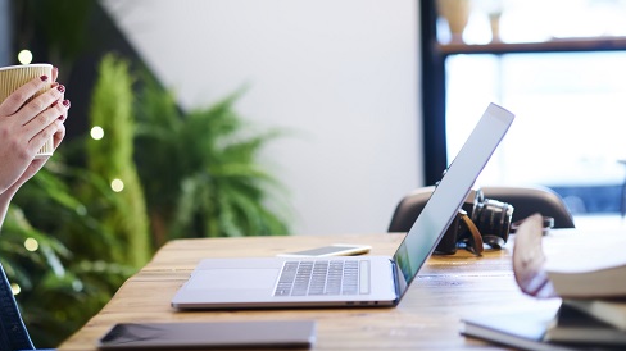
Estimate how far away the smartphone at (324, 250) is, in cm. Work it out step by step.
Edges: (278, 254), (366, 254)
True size across the view ≈ 16.0 cm
Size in the image = 366 − 278 = 88 px
Focal length ≈ 1110 px
Distance from the camera = focal length × true size ÷ size in the image = 1110 × 16.0 ÷ 88 = 201.8 cm
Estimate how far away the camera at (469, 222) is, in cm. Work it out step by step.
Edges: (480, 189), (442, 254)
True size across the view ≈ 14.0 cm
Size in the image = √((480 − 442)² + (254 − 189)²) = 75 px
Distance from the camera = focal length × true size ÷ size in the image = 1110 × 14.0 ÷ 75 = 207.2 cm
